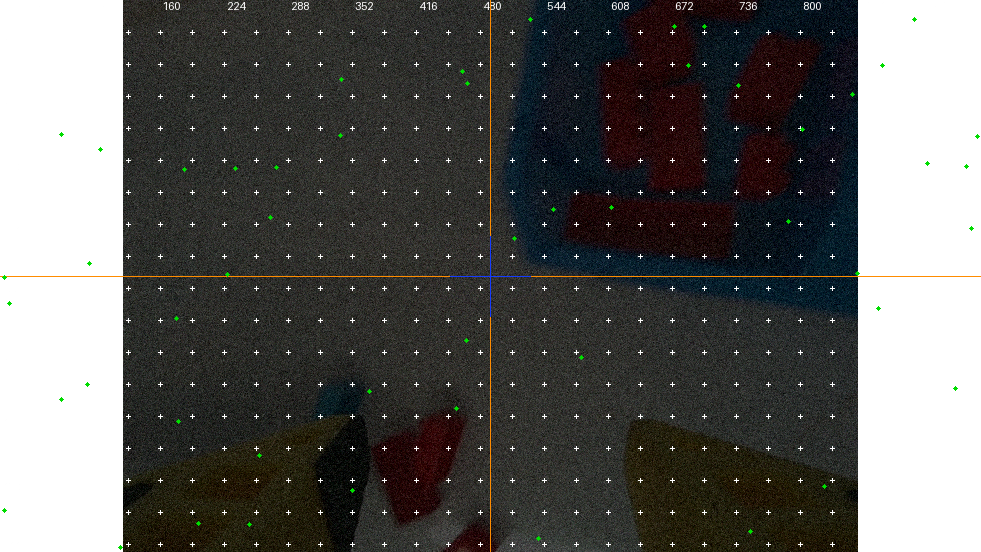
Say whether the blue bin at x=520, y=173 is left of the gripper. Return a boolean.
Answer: false
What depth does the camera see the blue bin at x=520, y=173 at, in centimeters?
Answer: 22.7 centimeters
